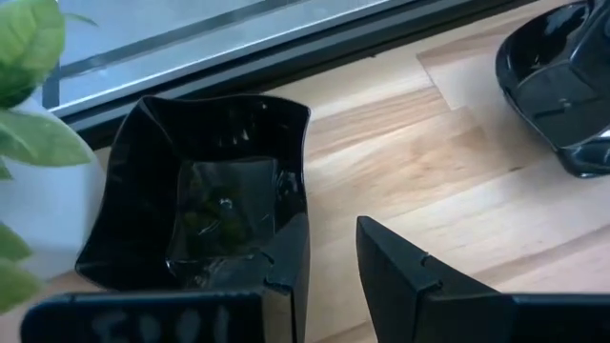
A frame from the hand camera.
Q: What planar move lines the claw up with the plant, no forward motion?
(a) 79 mm right; 60 mm up
(b) 79 mm left; 60 mm up
(c) 79 mm right; 60 mm down
(d) 79 mm left; 60 mm down
A: b
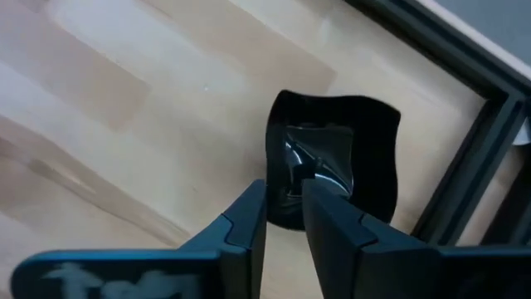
Q: What planar move lines the claw up with the black frame rail at 417,26, no forward motion?
(a) 103 mm left; 71 mm up
(b) 103 mm right; 71 mm up
(c) 103 mm right; 71 mm down
(d) 103 mm left; 71 mm down
A: b
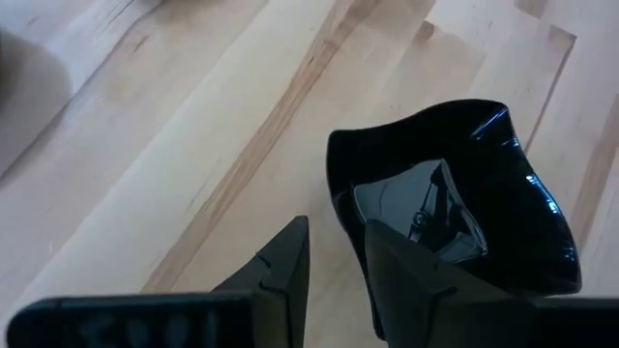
Q: What planar move lines the claw up with the dark glossy plate at 430,173, no forward motion?
(a) 49 mm right; 3 mm up
(b) 49 mm left; 3 mm up
A: a
